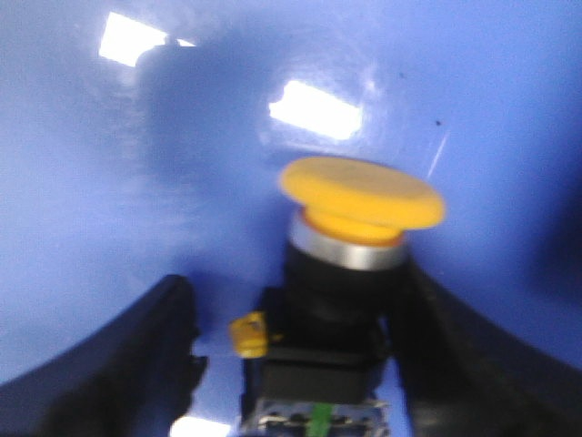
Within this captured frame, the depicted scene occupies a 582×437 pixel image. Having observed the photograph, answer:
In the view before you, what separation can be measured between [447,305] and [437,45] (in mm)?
66

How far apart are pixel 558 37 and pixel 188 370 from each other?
13.2cm

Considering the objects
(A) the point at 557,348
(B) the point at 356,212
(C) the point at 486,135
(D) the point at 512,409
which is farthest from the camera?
(A) the point at 557,348

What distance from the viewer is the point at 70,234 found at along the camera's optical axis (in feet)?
0.391

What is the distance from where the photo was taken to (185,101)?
4.49 inches

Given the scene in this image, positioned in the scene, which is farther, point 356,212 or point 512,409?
point 356,212

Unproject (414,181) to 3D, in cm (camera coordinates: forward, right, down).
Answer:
(12.1, 3.3, -0.5)

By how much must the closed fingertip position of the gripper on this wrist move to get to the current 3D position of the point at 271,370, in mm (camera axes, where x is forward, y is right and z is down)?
(-12, -4, 6)

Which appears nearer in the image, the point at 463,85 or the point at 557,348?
the point at 463,85

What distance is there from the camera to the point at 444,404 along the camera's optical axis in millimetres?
90

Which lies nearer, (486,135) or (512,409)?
(512,409)

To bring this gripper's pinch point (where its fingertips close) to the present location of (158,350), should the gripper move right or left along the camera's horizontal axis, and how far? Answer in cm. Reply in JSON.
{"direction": "left", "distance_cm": 2.7}

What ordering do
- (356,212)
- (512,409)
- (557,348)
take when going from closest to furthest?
(512,409) → (356,212) → (557,348)

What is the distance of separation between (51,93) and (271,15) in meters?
0.057

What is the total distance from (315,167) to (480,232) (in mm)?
55

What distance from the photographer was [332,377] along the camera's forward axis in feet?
0.344

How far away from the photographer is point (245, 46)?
0.112m

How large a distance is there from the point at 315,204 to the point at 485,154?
0.055m

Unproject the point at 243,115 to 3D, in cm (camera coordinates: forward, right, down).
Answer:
(11.6, -1.3, -2.2)

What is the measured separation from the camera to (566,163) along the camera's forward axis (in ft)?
0.425

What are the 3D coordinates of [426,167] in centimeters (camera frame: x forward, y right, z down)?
(12.5, 3.8, -0.9)

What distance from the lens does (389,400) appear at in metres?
0.145

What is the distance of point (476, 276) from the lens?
136 mm

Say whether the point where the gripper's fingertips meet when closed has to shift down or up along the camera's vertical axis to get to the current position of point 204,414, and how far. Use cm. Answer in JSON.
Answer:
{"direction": "down", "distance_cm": 3.3}

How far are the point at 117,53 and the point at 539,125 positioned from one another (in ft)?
0.370

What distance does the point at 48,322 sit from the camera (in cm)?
12.5

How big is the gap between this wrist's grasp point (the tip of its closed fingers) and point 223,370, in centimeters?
3.3
